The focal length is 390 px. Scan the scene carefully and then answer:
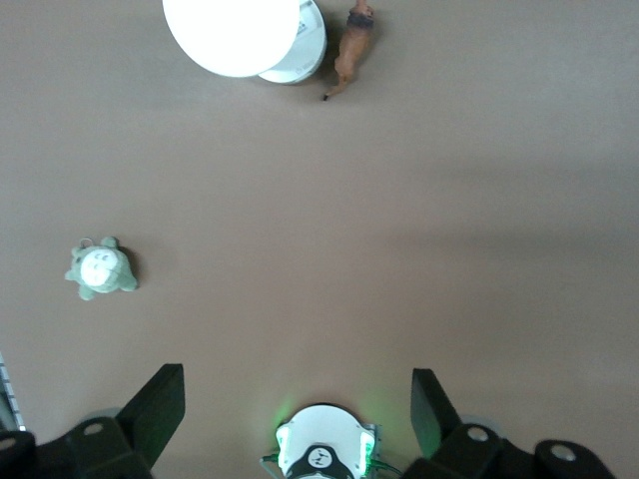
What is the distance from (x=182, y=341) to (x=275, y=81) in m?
0.491

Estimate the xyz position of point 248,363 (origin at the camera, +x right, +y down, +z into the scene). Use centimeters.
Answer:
(-14.0, 22.5, 72.5)

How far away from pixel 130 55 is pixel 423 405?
0.631 meters

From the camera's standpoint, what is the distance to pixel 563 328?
25.61 inches

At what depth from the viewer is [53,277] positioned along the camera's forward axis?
2.287ft

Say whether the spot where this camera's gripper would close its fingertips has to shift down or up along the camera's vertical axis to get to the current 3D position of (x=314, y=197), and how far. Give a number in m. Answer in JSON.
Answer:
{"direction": "up", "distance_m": 0.136}

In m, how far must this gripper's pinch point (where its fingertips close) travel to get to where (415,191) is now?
0.480

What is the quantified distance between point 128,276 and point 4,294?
27.1 cm

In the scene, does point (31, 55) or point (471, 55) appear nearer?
point (471, 55)

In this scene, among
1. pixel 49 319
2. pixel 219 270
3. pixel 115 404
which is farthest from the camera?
pixel 115 404

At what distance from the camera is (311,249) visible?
2.104ft

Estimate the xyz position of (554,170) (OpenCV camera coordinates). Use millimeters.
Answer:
(344, -109, 569)

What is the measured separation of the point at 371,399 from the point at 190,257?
0.424 metres

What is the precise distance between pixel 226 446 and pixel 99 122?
66.0 centimetres

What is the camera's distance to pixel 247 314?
0.691 metres

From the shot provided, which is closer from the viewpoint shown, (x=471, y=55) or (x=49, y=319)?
(x=471, y=55)

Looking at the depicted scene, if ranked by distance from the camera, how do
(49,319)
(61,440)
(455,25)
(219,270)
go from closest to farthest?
(61,440)
(455,25)
(219,270)
(49,319)

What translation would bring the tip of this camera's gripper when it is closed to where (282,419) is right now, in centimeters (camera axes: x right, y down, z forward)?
(-7.0, 28.6, 59.8)

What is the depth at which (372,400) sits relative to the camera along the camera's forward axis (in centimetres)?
73.0

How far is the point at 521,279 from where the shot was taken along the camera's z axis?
62.9 centimetres

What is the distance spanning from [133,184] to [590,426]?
0.920m

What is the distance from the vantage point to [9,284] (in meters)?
0.709

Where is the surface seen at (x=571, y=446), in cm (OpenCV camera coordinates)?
(6.3, 5.1, 9.6)

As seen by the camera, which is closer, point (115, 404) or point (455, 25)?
point (455, 25)

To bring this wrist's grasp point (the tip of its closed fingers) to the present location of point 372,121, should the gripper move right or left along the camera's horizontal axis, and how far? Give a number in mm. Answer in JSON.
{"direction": "right", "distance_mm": 84}

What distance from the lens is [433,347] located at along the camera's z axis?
682mm

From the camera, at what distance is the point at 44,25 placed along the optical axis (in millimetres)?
560
